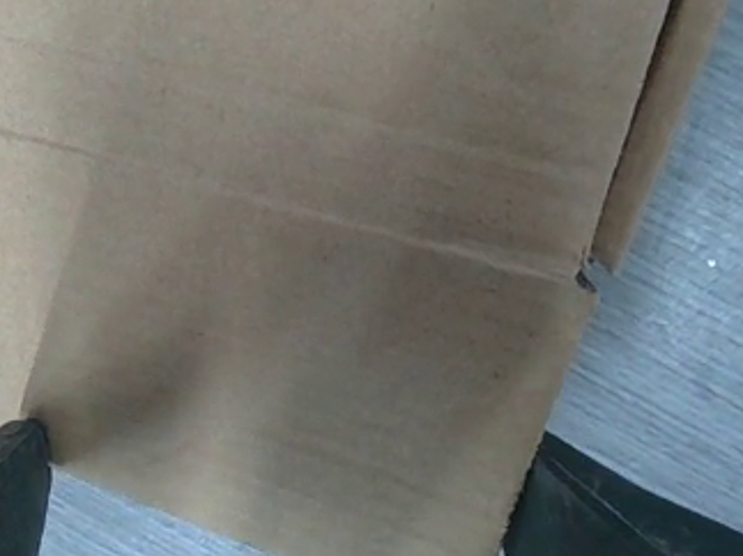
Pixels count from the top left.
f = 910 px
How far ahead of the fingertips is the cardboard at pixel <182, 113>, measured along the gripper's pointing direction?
1.7 centimeters
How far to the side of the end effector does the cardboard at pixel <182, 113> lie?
1.0 centimeters to the left
